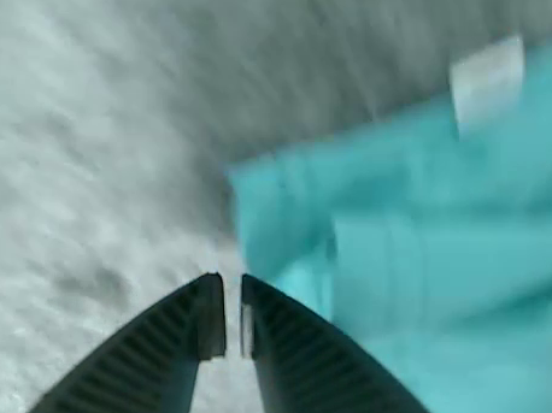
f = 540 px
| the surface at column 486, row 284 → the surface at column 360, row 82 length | 5.7 centimetres |
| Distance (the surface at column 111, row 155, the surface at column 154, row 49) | 2.7 centimetres |
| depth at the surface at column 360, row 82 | 12.3 centimetres |
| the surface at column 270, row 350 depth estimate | 10.5 centimetres |
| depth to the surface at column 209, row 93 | 12.3 centimetres |
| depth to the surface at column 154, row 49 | 11.8 centimetres |
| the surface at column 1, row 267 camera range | 13.7 centimetres |
